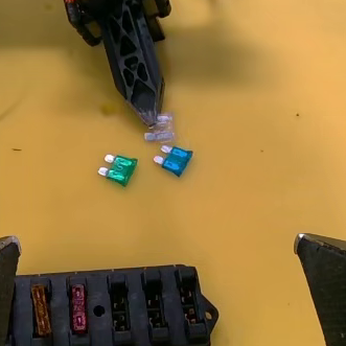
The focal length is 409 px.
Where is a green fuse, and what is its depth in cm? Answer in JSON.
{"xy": [120, 170], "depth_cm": 23.2}
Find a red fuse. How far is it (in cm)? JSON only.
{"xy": [79, 306], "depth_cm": 16.4}
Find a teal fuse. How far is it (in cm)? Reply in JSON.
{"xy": [175, 158], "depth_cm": 23.8}
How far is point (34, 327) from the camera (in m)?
0.164
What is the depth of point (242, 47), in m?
0.299
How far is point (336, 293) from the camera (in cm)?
8.9
